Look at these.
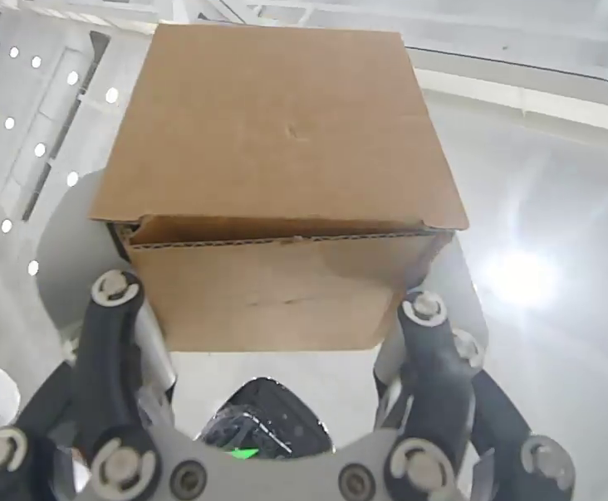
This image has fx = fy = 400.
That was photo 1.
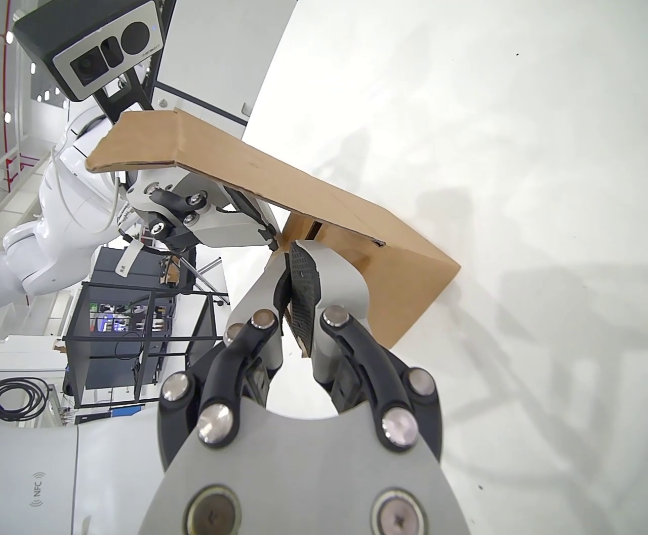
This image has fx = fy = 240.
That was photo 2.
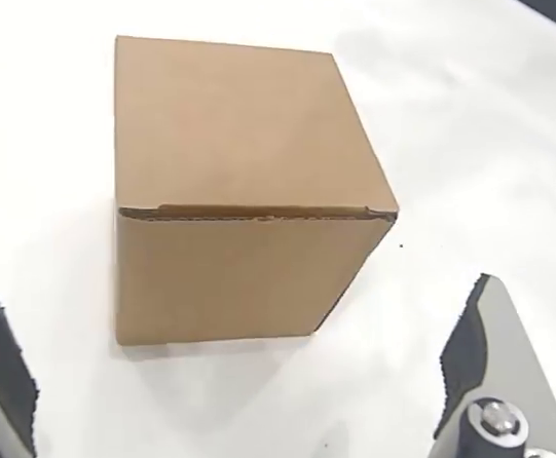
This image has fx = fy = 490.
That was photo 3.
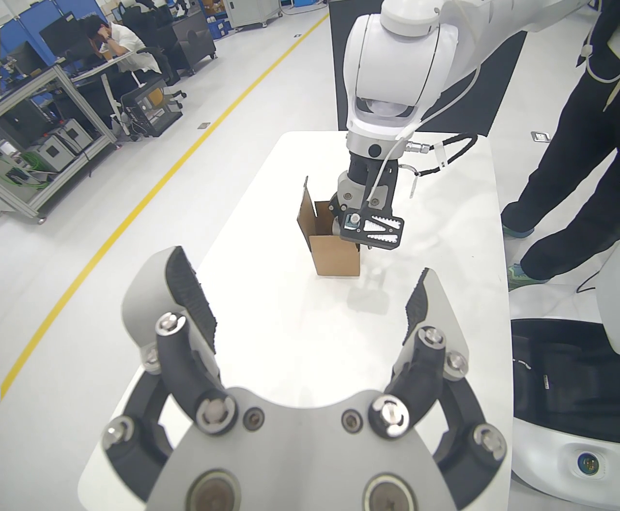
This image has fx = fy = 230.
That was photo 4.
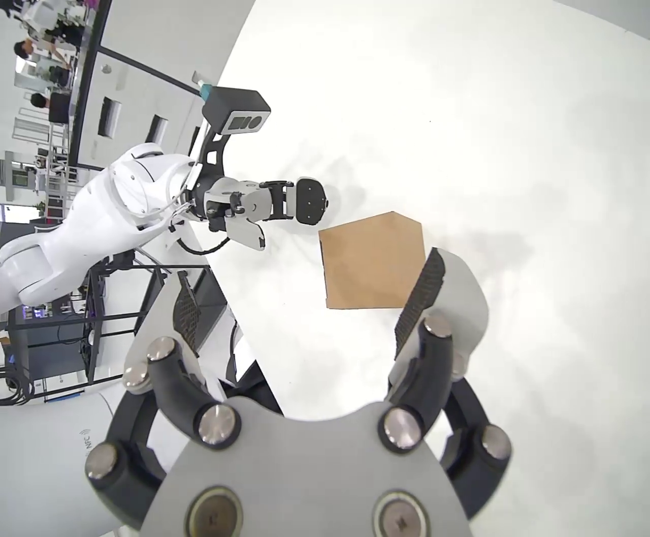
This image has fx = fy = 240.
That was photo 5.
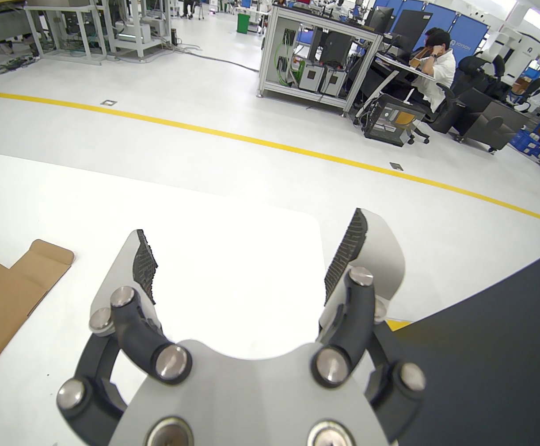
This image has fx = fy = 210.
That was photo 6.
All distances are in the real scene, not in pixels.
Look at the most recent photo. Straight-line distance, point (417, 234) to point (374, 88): 6 feet.
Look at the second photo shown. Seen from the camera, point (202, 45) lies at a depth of 2 feet.
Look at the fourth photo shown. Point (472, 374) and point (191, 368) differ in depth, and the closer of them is point (191, 368).
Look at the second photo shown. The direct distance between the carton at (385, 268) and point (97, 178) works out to 1 foot.
